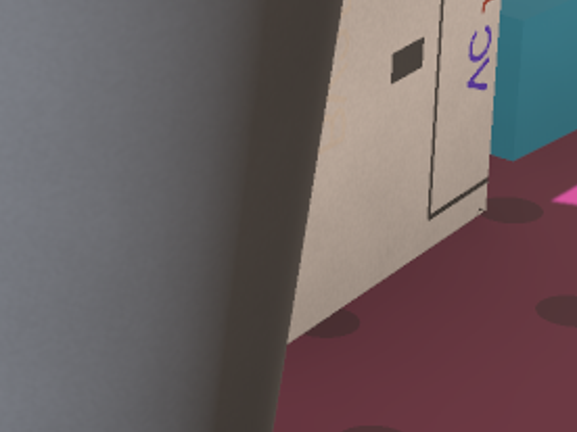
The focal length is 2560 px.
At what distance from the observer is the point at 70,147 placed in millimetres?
252

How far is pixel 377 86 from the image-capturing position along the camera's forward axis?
14.47 inches

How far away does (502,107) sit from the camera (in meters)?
0.428

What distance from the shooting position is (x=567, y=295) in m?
0.384

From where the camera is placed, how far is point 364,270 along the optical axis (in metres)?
0.378

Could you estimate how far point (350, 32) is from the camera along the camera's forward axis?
35.7cm

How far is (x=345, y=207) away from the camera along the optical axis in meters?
0.368
